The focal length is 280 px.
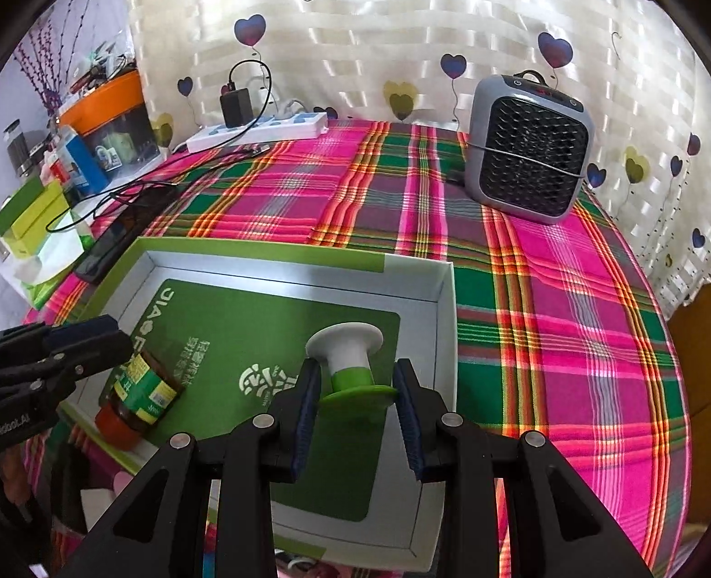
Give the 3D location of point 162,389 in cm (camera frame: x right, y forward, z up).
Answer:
(-10.2, 11.6, -5.3)

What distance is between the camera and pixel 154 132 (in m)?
0.376

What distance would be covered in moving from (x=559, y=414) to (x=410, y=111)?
0.470 meters

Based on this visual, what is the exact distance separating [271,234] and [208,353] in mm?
111

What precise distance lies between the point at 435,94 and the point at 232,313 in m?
0.443

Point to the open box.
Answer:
(443, 310)

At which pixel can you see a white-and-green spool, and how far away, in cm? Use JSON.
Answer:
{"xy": [351, 360], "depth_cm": 10.6}

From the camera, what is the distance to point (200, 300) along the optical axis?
174mm

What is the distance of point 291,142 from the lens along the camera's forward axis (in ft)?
1.194

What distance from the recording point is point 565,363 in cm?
13.7

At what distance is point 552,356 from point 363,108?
46.3 centimetres

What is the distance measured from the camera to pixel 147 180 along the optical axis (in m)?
0.347

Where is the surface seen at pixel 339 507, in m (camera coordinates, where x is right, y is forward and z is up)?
(-0.007, 0.097, -0.097)

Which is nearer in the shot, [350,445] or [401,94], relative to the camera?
[350,445]

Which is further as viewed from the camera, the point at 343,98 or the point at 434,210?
the point at 343,98

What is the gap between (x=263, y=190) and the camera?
270 millimetres

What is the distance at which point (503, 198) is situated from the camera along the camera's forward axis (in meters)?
0.219

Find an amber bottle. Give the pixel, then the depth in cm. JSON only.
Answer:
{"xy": [139, 397], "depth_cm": 10.6}

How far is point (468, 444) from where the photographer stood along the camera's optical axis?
0.211 ft

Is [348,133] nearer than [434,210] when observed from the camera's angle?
No
